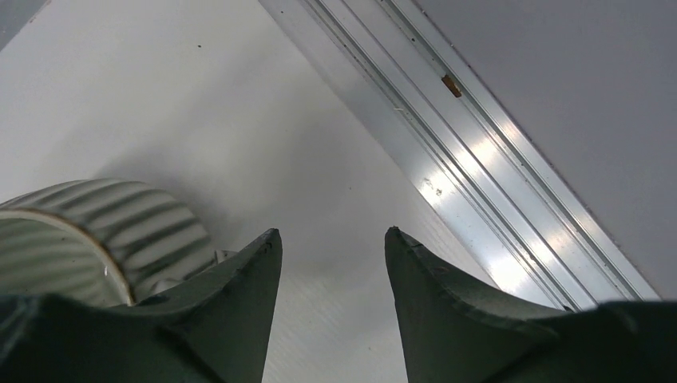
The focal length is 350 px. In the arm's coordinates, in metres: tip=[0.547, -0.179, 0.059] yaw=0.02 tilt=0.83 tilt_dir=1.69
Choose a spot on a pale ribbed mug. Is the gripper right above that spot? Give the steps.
Pale ribbed mug: at (104, 242)
Spot straight below the gripper: (344, 223)
Error right in the image ≈ -0.082 m
Error up in the image ≈ 0.003 m
Image right, in the arm's axes = (cos(yaw), sin(yaw)) = (cos(0.02), sin(0.02)) = (1.000, 0.020)
Image up, in the arm's axes = (-sin(yaw), cos(yaw)) = (-0.020, 1.000)
Move = error right * image right + error up * image up = -0.082 * (1.000, 0.020) + 0.003 * (-0.020, 1.000) = (-0.082, 0.001) m
New position = tip + move = (0.547, -0.179) + (-0.082, 0.001) = (0.465, -0.178) m
Distance to move = sqrt((-0.082)^2 + 0.001^2) = 0.082 m
Lined up (within 0.02 m)? 0.082 >= 0.02, so no
